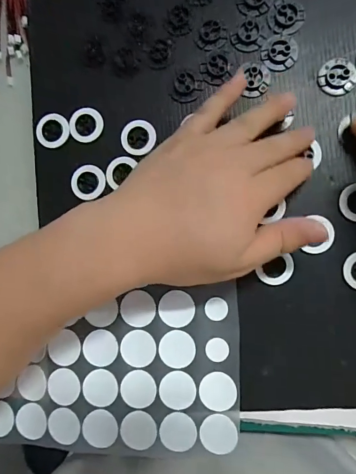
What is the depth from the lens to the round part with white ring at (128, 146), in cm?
29.0
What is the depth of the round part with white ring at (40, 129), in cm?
30.1
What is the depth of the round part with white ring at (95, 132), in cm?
29.8
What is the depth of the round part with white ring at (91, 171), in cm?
29.7
